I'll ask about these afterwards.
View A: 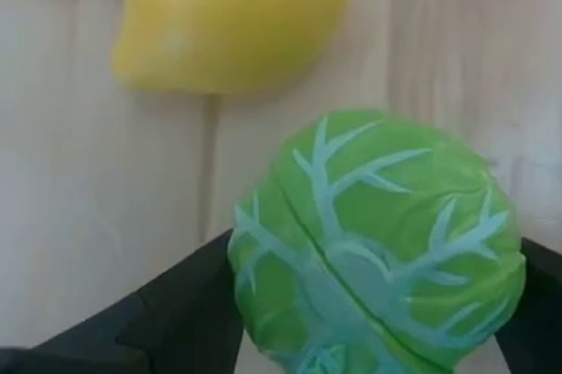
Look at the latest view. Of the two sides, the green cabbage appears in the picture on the right.
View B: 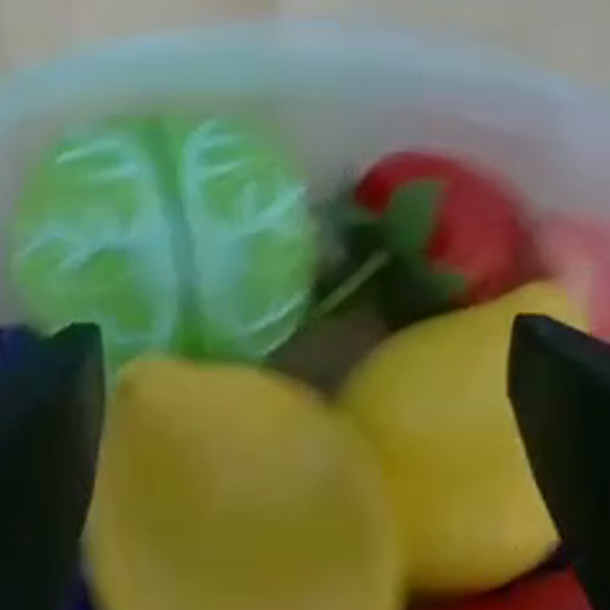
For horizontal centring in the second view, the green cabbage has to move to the right.
